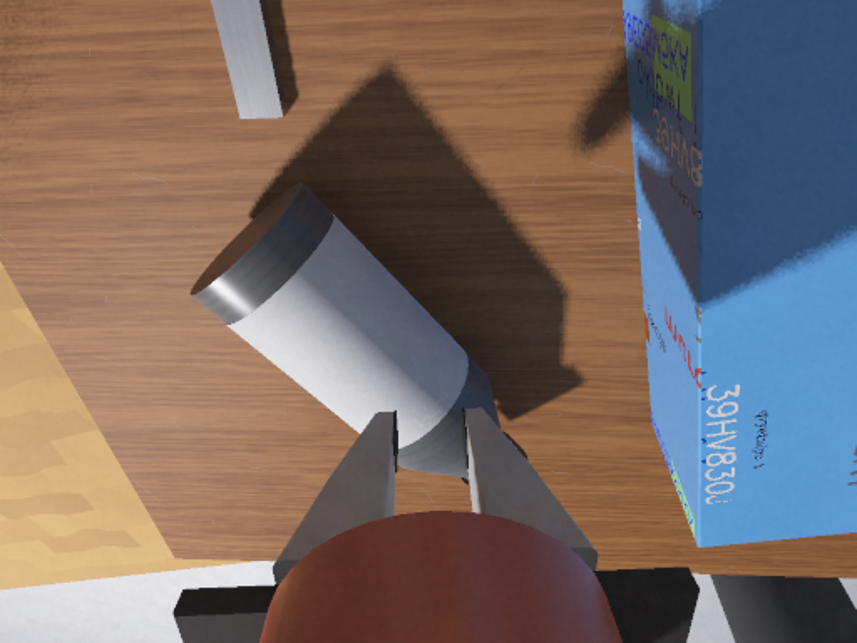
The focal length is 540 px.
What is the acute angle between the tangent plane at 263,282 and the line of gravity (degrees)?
About 70°.

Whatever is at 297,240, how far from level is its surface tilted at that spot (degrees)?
About 56°.

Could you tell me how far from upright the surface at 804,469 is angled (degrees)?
About 90°.

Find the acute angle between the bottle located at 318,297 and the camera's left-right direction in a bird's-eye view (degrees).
About 51°.

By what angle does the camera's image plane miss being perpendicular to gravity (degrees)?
About 36°.

